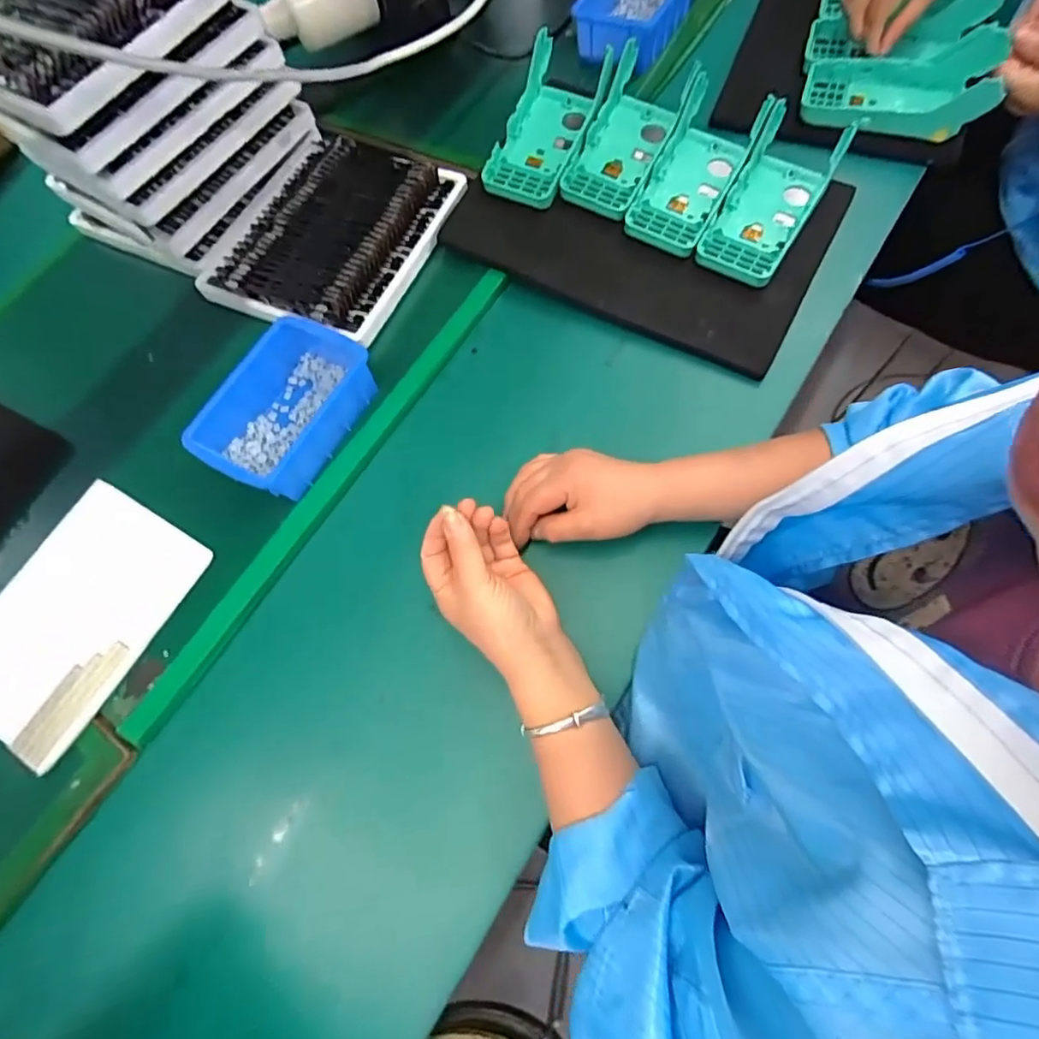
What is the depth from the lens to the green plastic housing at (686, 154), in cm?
53.8
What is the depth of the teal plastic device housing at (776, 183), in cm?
51.9
